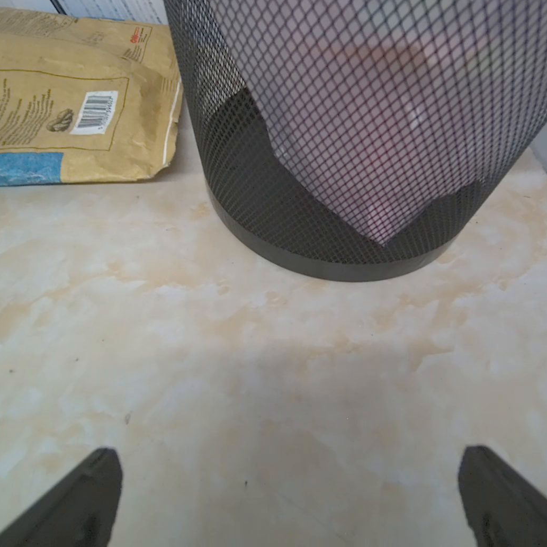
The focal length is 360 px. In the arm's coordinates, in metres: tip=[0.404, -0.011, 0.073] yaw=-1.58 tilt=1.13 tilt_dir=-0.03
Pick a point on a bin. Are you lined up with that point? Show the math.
Bin: at (337, 220)
Where the gripper would land, going straight down: (283, 477)
Offset right in the image ≈ 0.022 m
Offset up in the image ≈ 0.093 m
Image right, in the arm's axes = (cos(yaw), sin(yaw)) = (cos(-1.58), sin(-1.58)) = (-0.009, -1.000)
Image up, in the arm's axes = (-sin(yaw), cos(yaw)) = (1.000, -0.009)
Move = offset right × image right + offset up × image up = 0.022 × (-0.009, -1.000) + 0.093 × (1.000, -0.009) = (0.093, -0.023) m
Target = tip + move = (0.404, -0.011) + (0.093, -0.023) = (0.497, -0.034) m
Distance to move = √(0.093² + (-0.023)²) = 0.096 m
Lined up (within 0.02 m)? 0.096 ≥ 0.02, so no
